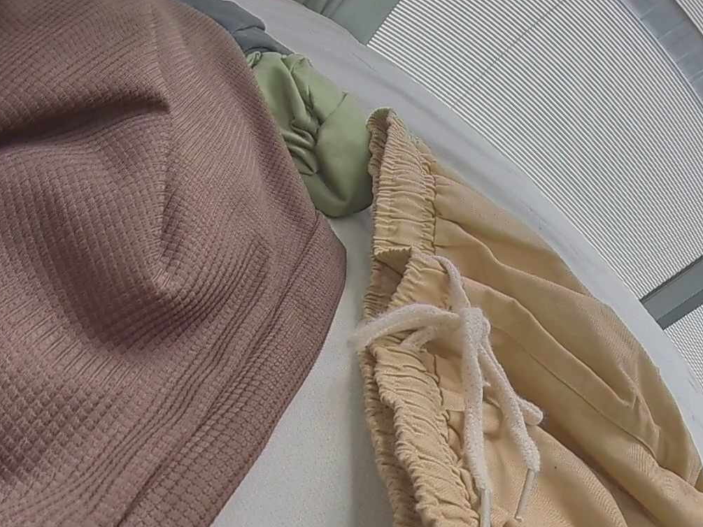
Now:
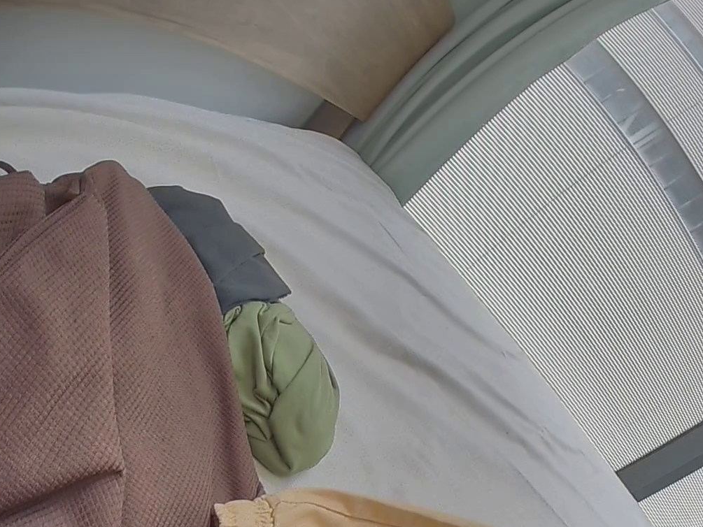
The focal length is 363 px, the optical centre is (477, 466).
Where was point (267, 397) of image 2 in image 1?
[308, 127]
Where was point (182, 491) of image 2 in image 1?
[237, 171]
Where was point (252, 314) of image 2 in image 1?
[275, 58]
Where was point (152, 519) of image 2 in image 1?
[206, 181]
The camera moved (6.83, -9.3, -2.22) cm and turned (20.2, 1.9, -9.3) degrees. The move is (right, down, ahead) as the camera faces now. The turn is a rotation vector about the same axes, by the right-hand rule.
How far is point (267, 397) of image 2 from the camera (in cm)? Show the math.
In image 1: (308, 127)
Lens distortion: too large to triangulate
Depth by eye ≈ 21.9 cm
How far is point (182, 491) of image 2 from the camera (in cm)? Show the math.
In image 1: (237, 171)
Lens distortion: too large to triangulate
Depth by eye ≈ 14.6 cm
